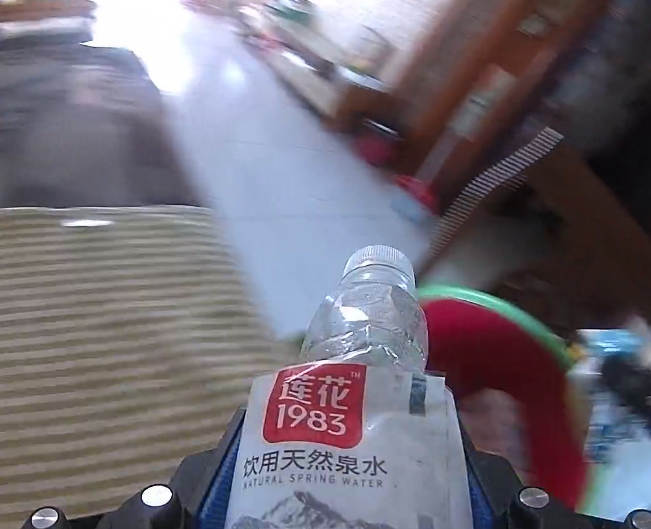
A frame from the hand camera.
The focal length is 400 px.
Operator: What is the distance between the camera and the point at x=436, y=80? Reply in plain English.
Robot: Estimated at 2.19 m.
Operator: What is the distance between the camera and the point at x=124, y=135? Reply in plain English.
Robot: Estimated at 0.36 m.
Operator: What is the distance between the camera and the point at x=480, y=161? Reply in plain English.
Robot: Estimated at 2.12 m.
Operator: What is the distance between the camera and the point at x=479, y=65? Reply in plain English.
Robot: Estimated at 1.94 m.
